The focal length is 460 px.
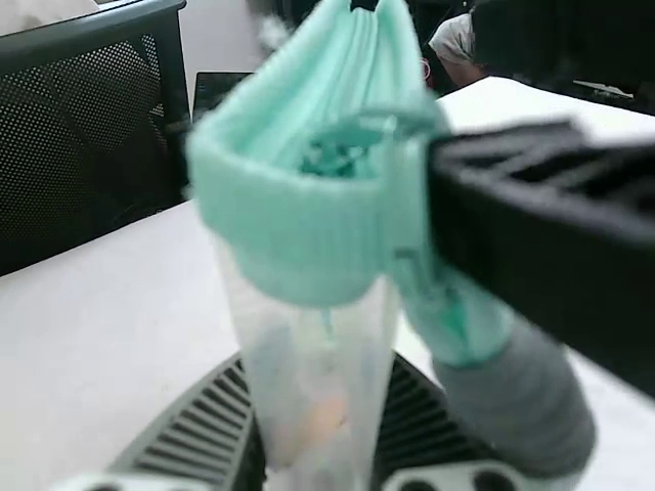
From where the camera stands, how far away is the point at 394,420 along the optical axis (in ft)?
0.287

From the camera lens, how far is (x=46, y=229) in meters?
0.596

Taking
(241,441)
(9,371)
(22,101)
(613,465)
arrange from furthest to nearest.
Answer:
1. (22,101)
2. (9,371)
3. (613,465)
4. (241,441)

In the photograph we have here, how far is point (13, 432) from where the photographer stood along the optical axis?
285 millimetres

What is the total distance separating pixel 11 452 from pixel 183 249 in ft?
0.666

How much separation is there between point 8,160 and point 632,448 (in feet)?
2.070

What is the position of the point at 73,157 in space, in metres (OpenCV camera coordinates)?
(-0.312, -0.110, 0.567)

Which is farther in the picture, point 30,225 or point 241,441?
point 30,225

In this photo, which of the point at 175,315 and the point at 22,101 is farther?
the point at 22,101

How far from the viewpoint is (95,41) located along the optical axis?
1.591 ft

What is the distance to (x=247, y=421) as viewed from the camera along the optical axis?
90mm

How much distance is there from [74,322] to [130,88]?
1.053 ft

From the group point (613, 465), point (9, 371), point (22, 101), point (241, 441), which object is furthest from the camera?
point (22, 101)

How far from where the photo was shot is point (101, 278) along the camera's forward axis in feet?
1.327

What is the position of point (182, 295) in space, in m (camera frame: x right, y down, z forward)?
(-0.118, 0.039, 0.375)

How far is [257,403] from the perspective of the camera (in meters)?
0.092

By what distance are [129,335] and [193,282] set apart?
0.066 meters

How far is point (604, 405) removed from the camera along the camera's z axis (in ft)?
0.861

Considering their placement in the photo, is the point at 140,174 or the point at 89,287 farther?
the point at 140,174

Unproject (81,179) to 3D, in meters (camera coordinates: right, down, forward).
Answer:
(-0.314, -0.085, 0.589)

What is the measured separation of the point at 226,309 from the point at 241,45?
2024mm

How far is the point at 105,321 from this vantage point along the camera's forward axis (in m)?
0.358

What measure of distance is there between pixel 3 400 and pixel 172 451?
0.982 feet
